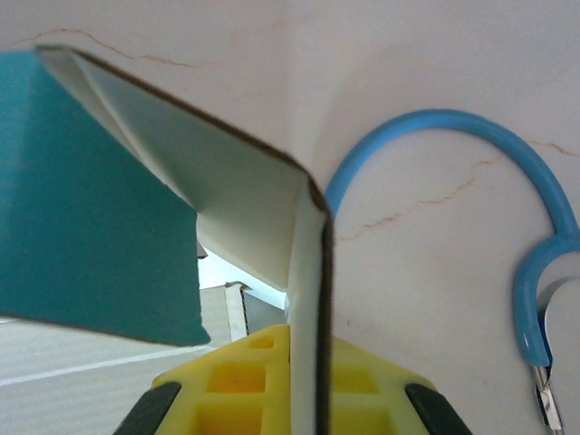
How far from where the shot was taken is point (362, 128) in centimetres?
17.6

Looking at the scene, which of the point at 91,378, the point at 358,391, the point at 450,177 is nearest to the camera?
the point at 358,391

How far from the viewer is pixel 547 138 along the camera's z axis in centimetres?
18.0

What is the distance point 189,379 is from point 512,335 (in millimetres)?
151

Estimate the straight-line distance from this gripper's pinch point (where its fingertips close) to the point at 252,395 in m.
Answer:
0.034

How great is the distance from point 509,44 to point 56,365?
269 mm

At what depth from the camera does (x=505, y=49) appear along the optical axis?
0.191 m

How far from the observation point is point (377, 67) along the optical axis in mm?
184

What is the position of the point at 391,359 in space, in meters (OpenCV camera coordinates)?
(0.044, 0.061, 0.152)

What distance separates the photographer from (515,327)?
157 mm

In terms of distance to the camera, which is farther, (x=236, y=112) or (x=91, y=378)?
(x=236, y=112)

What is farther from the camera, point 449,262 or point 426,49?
point 426,49

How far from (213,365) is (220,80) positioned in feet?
0.479

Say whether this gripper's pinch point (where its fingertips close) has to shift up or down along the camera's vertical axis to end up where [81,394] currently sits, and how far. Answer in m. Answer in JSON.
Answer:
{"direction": "down", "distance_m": 0.038}

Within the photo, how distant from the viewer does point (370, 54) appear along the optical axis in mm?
185

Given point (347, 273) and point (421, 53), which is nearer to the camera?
point (347, 273)

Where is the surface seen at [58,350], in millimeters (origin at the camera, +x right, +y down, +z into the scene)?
(-95, 55, 145)

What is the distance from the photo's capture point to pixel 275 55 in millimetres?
182

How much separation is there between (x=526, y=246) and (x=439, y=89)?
0.089 meters

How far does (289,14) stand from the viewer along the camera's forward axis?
0.188 metres

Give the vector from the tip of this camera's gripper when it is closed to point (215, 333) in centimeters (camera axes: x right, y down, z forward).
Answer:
(-3.2, 1.6, 5.6)

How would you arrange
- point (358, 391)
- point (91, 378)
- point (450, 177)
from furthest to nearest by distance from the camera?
point (450, 177), point (91, 378), point (358, 391)

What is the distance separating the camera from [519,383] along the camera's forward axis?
0.153 metres

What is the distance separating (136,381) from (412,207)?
143 millimetres

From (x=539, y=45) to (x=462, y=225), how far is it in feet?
0.375

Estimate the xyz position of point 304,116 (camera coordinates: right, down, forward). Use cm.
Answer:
(0.8, -5.0, 17.5)

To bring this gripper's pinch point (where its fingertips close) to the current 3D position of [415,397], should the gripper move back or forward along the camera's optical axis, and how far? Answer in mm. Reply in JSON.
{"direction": "back", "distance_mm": 34}
